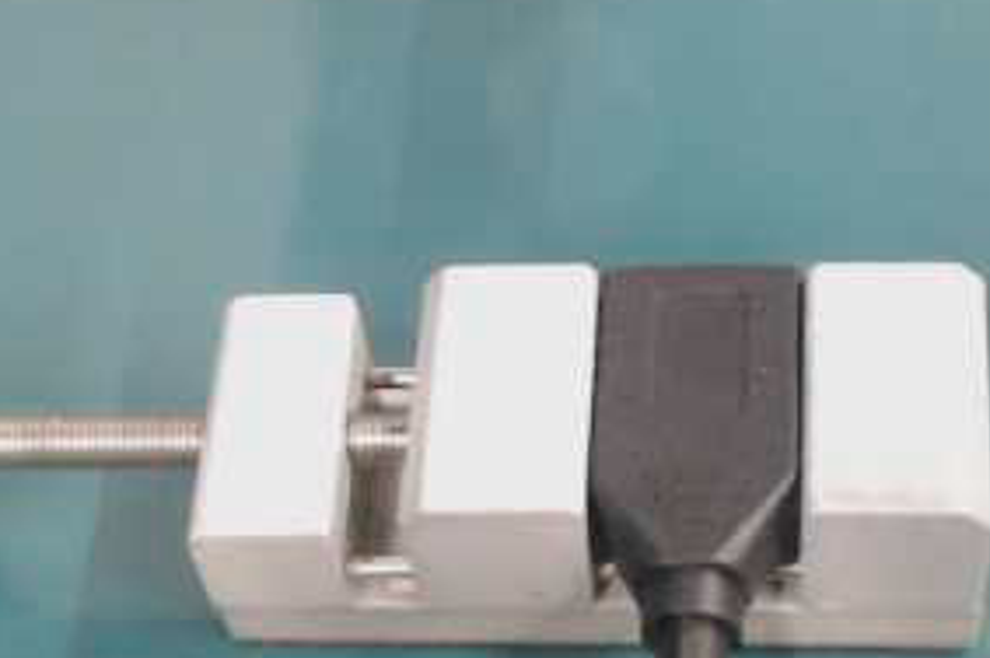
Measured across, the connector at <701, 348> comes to 1.5 cm.
